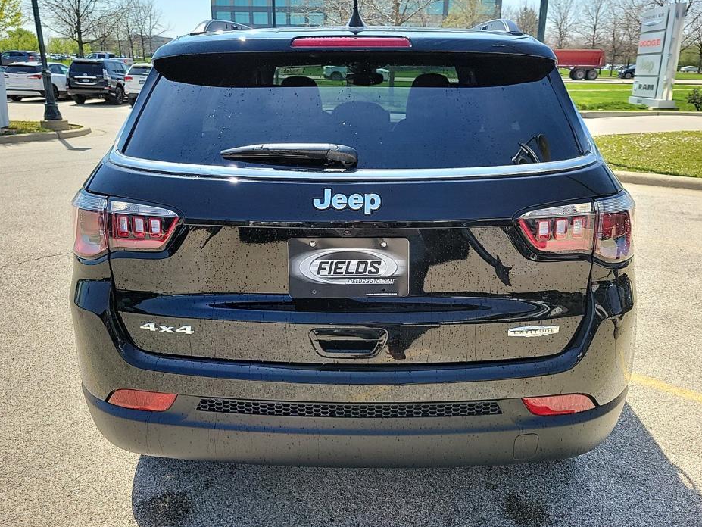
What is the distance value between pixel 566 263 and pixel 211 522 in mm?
1691

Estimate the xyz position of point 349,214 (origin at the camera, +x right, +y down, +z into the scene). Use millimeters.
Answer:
(-5, -153, 1909)

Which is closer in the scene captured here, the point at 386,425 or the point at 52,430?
the point at 386,425

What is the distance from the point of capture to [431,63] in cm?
221

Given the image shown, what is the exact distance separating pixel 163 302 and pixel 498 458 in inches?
49.1

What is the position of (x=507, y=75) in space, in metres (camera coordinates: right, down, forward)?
(0.58, -0.70, 2.27)

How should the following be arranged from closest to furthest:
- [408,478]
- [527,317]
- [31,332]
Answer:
[527,317] → [408,478] → [31,332]

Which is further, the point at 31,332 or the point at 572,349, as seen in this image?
the point at 31,332

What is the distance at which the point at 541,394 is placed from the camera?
2022 millimetres

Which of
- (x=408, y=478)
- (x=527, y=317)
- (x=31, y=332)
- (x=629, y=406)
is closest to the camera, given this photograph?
(x=527, y=317)

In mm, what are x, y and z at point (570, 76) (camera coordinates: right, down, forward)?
(1915, -1634, 5284)

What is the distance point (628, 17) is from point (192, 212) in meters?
60.6

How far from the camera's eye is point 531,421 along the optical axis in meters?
2.05

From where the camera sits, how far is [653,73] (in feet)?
83.9

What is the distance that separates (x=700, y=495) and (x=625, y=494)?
323 mm

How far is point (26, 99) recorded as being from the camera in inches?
1222

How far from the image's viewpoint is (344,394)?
1985mm

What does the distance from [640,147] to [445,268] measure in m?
12.7

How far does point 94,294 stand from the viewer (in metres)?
2.09

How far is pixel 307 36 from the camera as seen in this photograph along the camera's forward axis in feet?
7.48

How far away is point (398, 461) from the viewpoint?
2.06 meters

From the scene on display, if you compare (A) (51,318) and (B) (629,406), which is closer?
(B) (629,406)

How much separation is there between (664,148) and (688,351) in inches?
395
